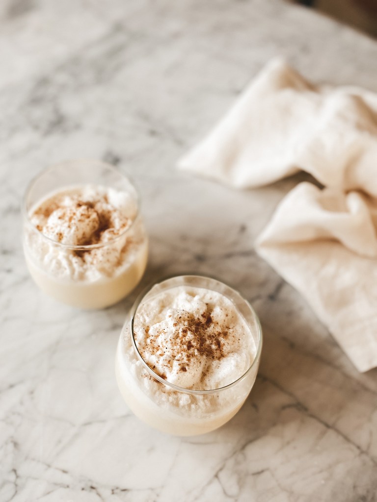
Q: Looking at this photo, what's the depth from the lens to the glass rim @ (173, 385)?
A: As far as I can tell, the glass rim @ (173, 385) is 42.4 centimeters from the camera.
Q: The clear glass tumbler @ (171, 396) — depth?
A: The camera sees the clear glass tumbler @ (171, 396) at a depth of 43.5 centimeters.
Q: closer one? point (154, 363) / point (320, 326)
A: Checking point (154, 363) against point (320, 326), the one with less depth is point (154, 363).
